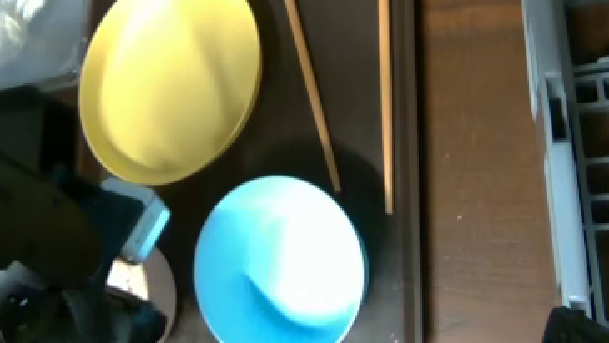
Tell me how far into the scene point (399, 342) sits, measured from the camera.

approx. 34.7 centimetres

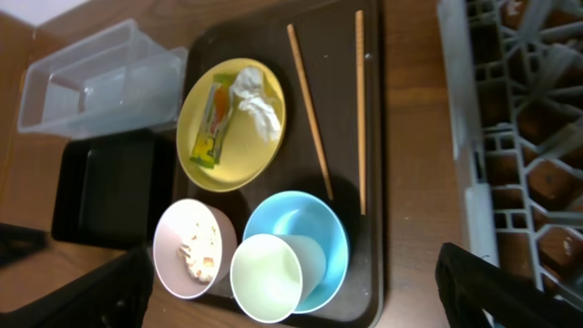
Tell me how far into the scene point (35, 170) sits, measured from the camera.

approx. 68.5 centimetres

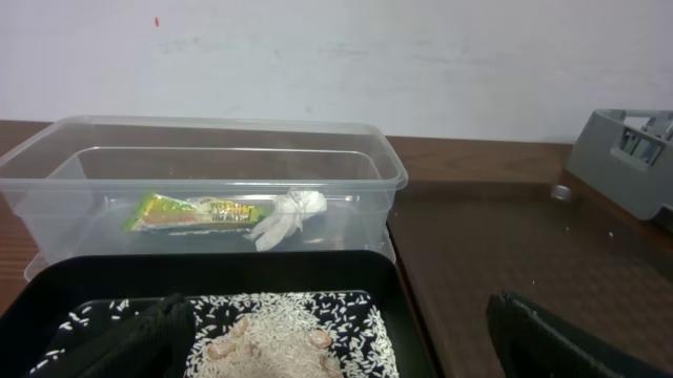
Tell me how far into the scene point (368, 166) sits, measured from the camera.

approx. 36.9 centimetres

